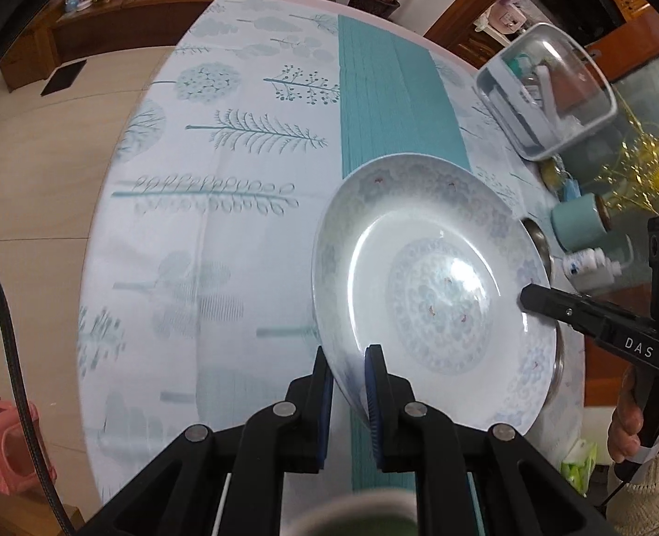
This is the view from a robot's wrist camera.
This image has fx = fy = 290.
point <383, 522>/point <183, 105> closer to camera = Point <383, 522>.
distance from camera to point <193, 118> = 263 mm.
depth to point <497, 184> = 431 mm.
